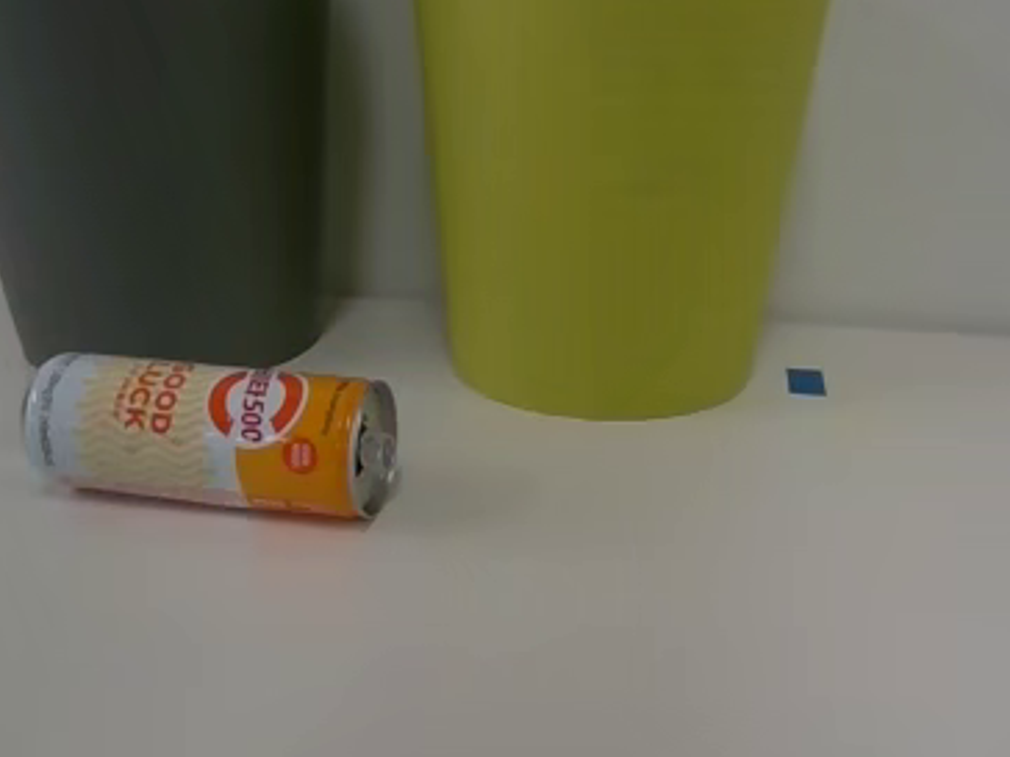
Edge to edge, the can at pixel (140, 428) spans 5.2 cm.
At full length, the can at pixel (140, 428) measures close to 14.0 cm.
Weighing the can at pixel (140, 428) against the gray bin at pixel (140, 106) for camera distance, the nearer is the can.
